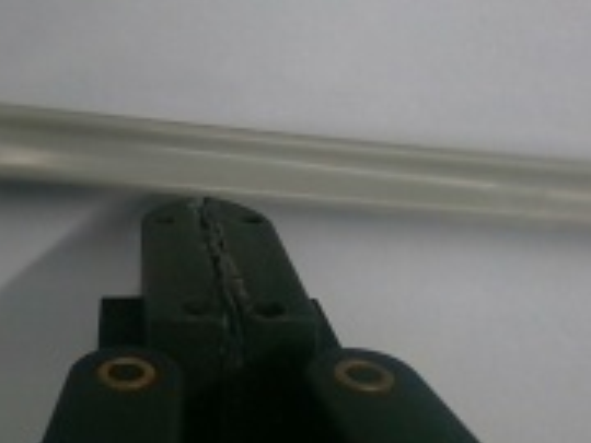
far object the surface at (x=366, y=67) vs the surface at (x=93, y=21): the surface at (x=366, y=67)
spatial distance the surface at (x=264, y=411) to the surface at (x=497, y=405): 8.4 cm
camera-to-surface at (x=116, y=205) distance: 12.6 cm
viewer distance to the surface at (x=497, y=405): 15.1 cm
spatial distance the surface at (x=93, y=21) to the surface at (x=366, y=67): 5.9 cm
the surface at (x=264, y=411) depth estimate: 8.0 cm
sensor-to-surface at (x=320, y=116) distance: 15.2 cm
